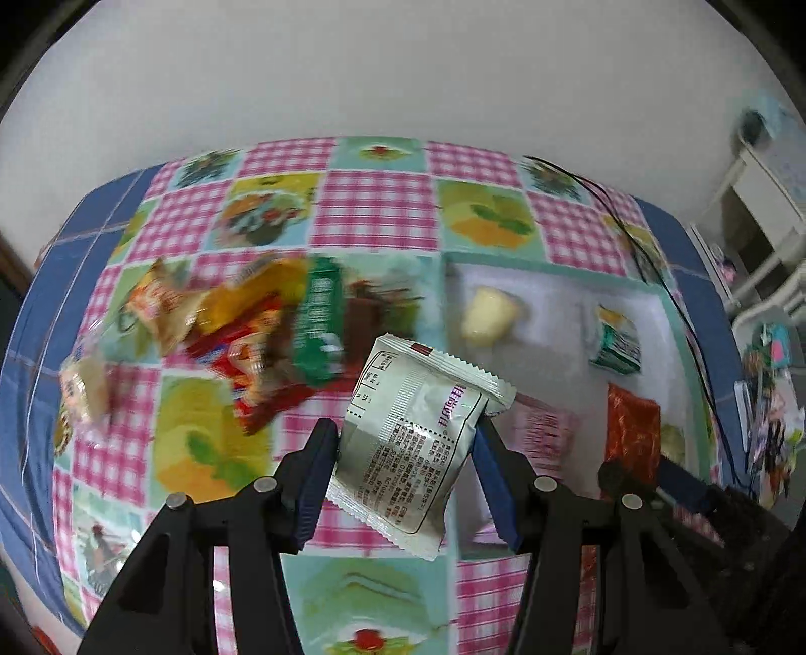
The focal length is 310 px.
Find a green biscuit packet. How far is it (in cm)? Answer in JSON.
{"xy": [320, 319], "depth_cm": 17.0}
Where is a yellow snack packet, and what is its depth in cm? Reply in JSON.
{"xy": [270, 276], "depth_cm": 20.4}
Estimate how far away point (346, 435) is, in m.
0.113
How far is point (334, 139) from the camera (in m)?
0.346
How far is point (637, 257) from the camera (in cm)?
31.7
